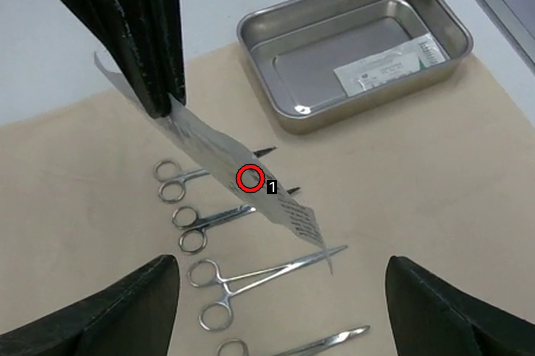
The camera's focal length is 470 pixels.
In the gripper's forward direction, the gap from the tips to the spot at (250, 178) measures 12 millimeters.
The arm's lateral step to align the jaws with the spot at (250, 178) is 7 millimeters to the left.
